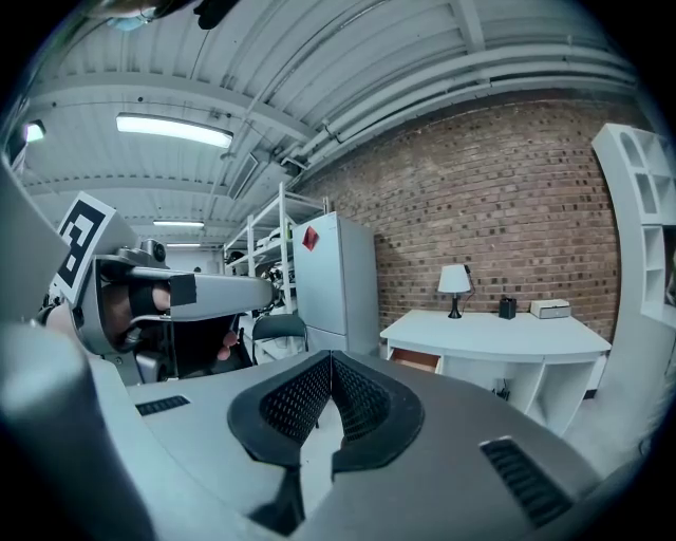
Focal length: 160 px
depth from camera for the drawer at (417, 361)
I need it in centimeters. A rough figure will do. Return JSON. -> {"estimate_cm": 83}
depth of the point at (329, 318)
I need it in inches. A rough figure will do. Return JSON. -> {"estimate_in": 45}
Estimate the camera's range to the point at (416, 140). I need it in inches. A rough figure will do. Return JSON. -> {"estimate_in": 44}
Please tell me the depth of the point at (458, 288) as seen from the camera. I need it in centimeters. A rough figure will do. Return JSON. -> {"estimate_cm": 86}
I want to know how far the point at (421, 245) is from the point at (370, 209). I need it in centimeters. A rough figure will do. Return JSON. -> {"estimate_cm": 63}
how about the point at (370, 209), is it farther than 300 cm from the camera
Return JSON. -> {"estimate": false}
